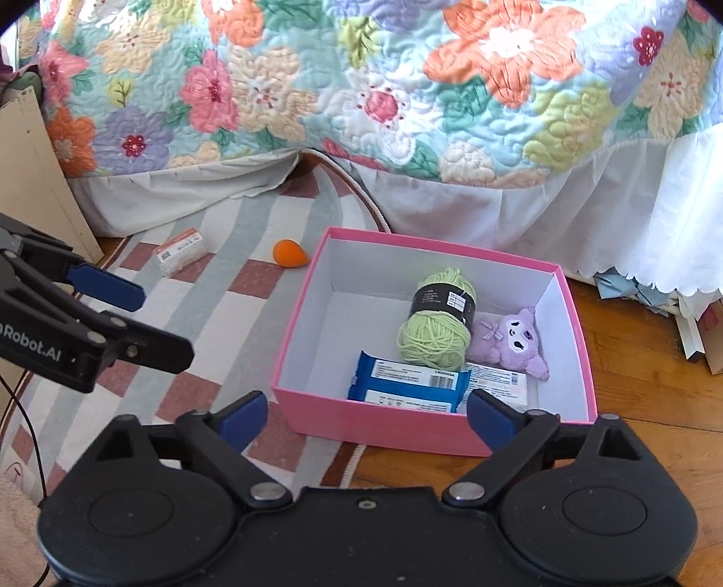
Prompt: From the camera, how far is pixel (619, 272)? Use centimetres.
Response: It's roughly 40.0 cm from the lens.

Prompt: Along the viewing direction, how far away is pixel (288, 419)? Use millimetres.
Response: 298 mm from the camera.

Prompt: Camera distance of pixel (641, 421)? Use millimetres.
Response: It's 336 mm away.

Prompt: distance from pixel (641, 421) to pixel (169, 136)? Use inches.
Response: Estimated: 34.1 in.

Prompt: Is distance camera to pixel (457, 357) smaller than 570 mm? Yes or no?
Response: Yes.

